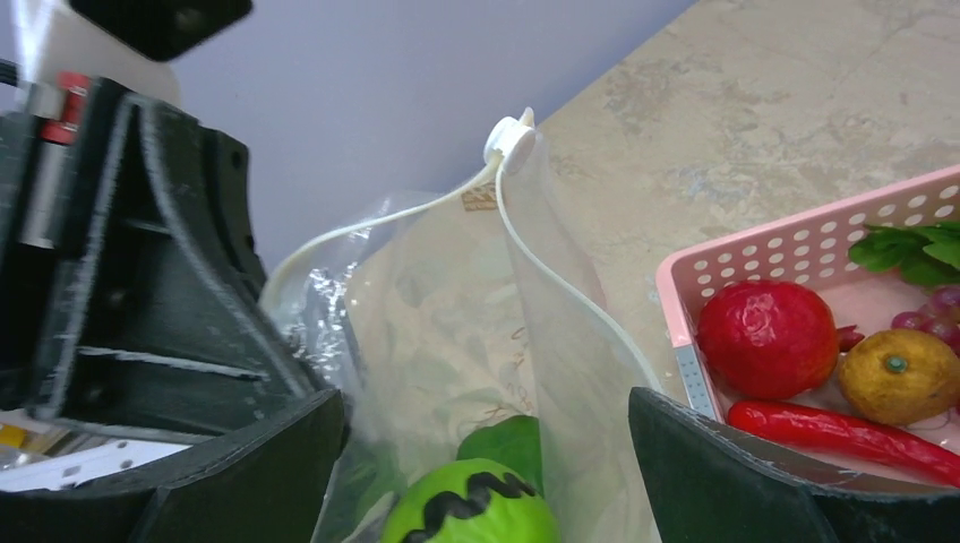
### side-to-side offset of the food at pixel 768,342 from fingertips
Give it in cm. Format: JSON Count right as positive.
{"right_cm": 16.0}

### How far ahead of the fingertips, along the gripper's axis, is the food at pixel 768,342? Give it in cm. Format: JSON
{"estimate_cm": 9.3}

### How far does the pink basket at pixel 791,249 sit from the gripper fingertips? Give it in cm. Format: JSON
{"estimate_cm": 25.4}

